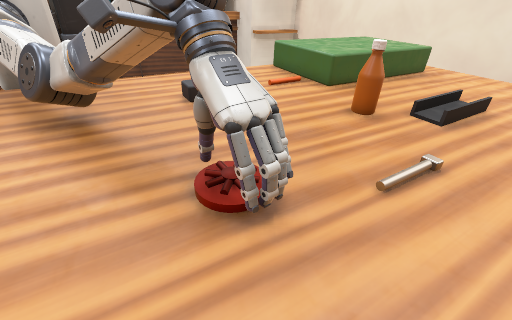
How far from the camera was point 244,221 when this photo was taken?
0.29 metres

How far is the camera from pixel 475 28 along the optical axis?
1.78 m

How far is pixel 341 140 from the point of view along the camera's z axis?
47.1 cm

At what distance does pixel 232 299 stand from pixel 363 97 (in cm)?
49.3

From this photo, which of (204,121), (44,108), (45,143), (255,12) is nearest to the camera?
(204,121)

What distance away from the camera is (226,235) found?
274 mm

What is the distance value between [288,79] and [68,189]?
2.043 ft

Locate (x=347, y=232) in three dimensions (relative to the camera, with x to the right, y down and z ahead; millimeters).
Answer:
(99, 78, 283)

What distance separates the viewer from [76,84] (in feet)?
1.31

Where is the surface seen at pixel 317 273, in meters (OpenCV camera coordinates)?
(0.056, 0.103, 0.239)

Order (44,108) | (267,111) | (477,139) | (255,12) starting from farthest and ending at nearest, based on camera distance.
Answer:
(255,12) → (44,108) → (477,139) → (267,111)

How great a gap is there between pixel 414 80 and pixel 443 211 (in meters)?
0.70

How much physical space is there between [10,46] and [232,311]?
60.2 cm

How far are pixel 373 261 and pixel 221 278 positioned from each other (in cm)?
14.5

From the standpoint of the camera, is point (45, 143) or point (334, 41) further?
point (334, 41)

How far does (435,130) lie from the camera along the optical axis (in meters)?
0.52

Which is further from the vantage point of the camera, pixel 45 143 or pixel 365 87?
pixel 365 87

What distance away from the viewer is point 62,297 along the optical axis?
0.21 meters

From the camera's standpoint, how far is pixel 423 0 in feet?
6.58

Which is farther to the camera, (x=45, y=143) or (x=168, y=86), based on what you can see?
(x=168, y=86)

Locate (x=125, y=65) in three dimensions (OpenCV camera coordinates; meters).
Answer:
(-0.191, -0.138, 0.384)

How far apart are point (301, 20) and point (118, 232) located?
11.243ft

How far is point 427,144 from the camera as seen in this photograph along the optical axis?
0.47m
